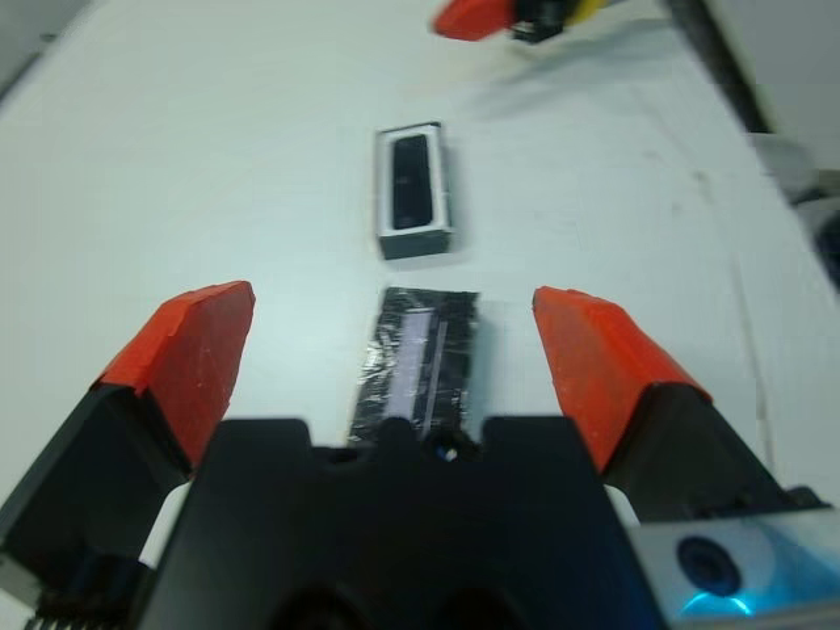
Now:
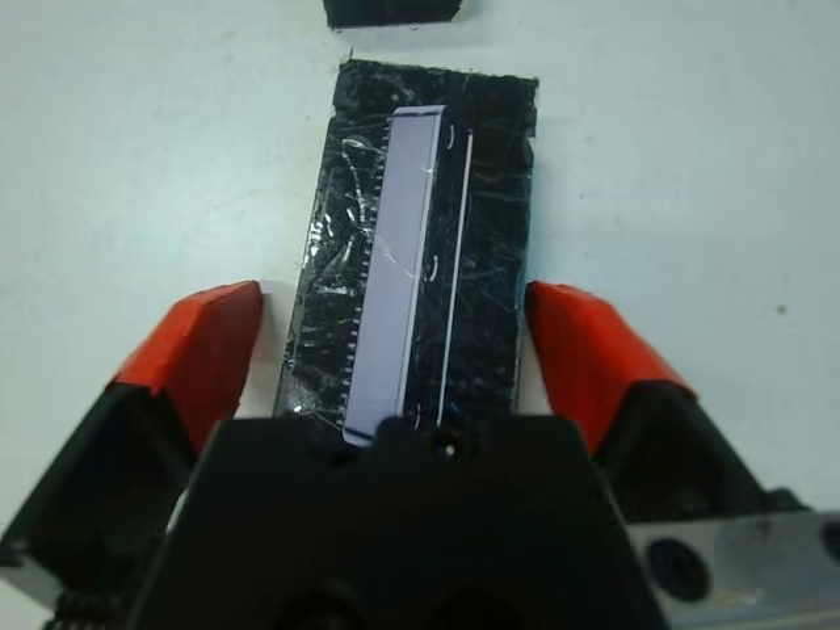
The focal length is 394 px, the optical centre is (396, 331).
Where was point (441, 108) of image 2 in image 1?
[431, 309]
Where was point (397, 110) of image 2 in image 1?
[408, 310]
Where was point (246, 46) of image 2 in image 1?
[334, 273]
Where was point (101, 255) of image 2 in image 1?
[252, 389]
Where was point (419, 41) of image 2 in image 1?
[429, 265]
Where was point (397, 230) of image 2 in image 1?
[404, 375]
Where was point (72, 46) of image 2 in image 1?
[244, 275]
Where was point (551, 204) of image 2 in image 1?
[505, 355]
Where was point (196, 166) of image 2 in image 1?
[304, 339]
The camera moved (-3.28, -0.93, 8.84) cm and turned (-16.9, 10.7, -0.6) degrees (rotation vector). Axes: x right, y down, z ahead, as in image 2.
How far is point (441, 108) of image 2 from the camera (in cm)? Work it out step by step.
In image 1: (431, 309)
Lens distortion: small
Corrected for the turn = (431, 309) rotated by (16.9, -10.7, 0.6) degrees = (357, 186)
Shift in x = 357 - 441 = -84 px
Pixels from centre = 357 - 396 = -39 px
Depth = (focal length × move right - pixels from centre × move ahead) / shift = (394 × (-3.28) - (-39) × 8.84) / (-84) = (-1292.32 - (-344.76)) / (-84) = -947.56 / (-84) = 11.3 cm
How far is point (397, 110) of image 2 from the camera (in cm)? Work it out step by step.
In image 1: (408, 310)
Lens distortion: small
Corrected for the turn = (408, 310) rotated by (16.9, -10.7, 0.6) degrees = (333, 186)
Shift in y = 186 - 110 = 76 px
Pixels from centre = 186 - 331 = -145 px
Depth = (focal length × move down - pixels from centre × move ahead) / shift = (394 × (-0.93) - (-145) × 8.84) / 76 = (-366.42 - (-1281.8)) / 76 = 915.38 / 76 = 12.0 cm
